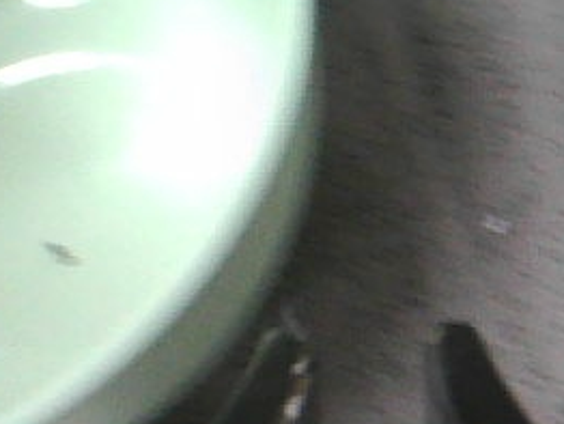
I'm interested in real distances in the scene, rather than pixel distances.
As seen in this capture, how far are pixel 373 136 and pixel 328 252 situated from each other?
1.54 inches

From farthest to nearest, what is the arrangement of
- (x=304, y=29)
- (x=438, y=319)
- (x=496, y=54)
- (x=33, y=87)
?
(x=33, y=87) → (x=496, y=54) → (x=438, y=319) → (x=304, y=29)

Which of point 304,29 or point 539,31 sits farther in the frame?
point 539,31

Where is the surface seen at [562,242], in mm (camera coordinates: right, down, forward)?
(76, 8, 282)

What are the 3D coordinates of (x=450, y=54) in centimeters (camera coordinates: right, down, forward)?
(5.2, -4.8, 31.9)

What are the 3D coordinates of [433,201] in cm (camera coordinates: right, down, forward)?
(4.3, -0.3, 29.8)

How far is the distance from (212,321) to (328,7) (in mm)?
152

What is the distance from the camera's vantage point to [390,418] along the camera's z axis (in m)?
0.274

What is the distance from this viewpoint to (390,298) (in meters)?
0.289

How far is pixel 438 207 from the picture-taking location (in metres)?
0.297

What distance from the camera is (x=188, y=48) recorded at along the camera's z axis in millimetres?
321

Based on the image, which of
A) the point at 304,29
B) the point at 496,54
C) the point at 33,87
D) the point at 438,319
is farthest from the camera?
the point at 33,87

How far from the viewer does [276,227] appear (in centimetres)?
22.8

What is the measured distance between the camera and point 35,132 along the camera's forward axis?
333mm

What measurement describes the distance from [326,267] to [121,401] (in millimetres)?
96

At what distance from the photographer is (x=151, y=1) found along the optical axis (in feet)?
1.063

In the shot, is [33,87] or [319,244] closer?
[319,244]

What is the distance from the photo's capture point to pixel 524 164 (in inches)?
11.65

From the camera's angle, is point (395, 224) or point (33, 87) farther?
point (33, 87)

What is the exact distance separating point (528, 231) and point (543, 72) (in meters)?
0.053

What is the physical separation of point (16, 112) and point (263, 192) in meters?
0.152

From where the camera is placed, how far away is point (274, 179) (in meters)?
0.215

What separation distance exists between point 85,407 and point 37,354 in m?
0.093
